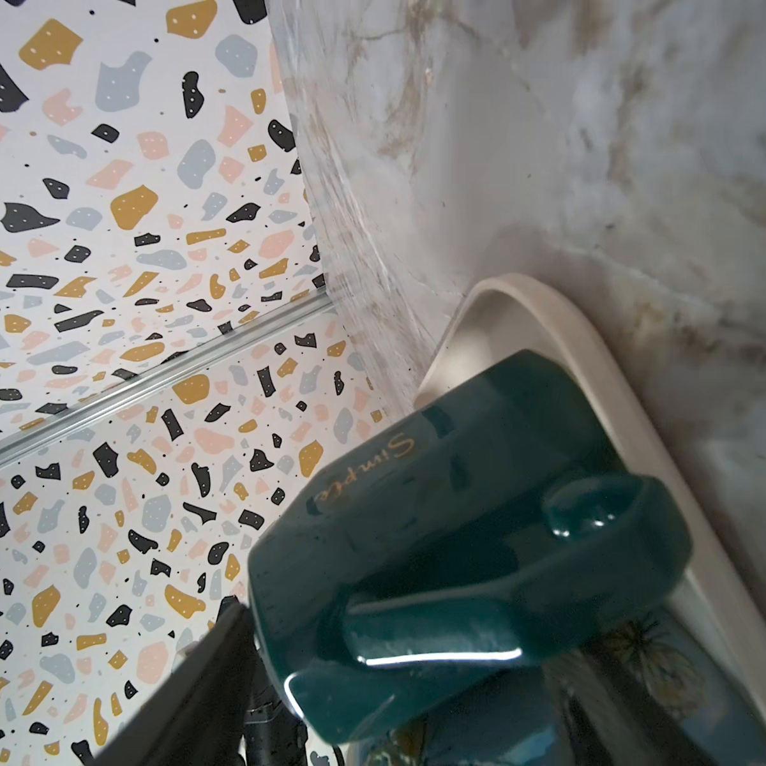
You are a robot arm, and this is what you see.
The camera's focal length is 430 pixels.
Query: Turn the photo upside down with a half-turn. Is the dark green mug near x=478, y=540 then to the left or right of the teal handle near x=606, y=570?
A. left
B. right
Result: B
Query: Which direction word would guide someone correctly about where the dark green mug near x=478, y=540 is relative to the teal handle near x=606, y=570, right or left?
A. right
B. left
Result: B
